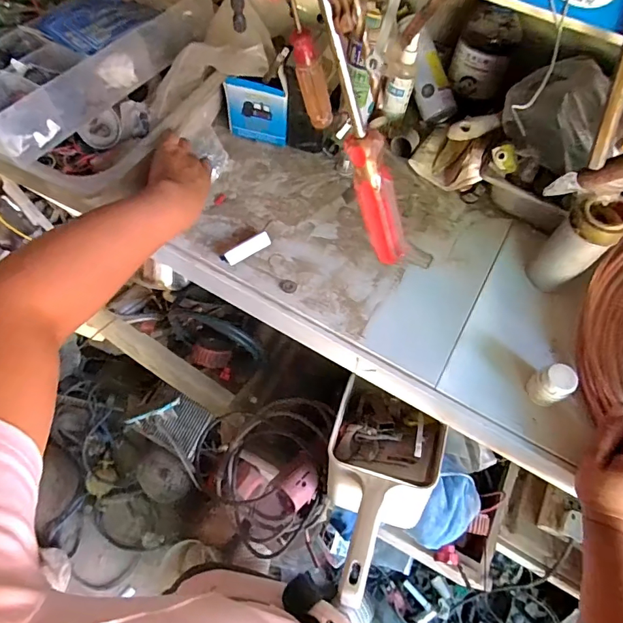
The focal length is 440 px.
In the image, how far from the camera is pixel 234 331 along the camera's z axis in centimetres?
77.3

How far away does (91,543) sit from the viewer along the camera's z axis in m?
1.252

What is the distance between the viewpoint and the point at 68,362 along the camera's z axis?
139.8cm

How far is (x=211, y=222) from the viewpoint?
578mm

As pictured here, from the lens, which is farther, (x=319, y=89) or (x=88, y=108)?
(x=88, y=108)

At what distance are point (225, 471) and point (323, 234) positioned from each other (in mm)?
435

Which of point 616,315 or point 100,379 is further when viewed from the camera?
point 100,379

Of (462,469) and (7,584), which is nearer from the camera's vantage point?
(7,584)

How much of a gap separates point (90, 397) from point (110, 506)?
33.6 centimetres

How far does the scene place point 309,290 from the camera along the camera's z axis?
539 mm

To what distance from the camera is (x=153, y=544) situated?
1.261 m

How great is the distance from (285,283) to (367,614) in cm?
105.4

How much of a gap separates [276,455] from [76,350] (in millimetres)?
999

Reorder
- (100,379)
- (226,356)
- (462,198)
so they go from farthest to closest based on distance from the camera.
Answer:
(100,379), (226,356), (462,198)

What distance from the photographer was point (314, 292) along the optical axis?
0.539 m

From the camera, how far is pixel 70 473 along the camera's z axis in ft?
4.525

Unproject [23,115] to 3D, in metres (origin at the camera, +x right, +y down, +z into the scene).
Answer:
(-0.279, -0.189, 0.429)

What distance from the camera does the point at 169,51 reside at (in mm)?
541

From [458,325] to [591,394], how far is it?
0.157 meters

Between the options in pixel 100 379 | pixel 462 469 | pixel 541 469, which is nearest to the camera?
pixel 541 469

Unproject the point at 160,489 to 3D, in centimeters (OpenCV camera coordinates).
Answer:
(-39.4, 46.6, 116.0)

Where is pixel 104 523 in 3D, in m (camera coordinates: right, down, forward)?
(-0.592, 0.607, 1.269)

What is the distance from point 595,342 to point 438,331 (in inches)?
6.90
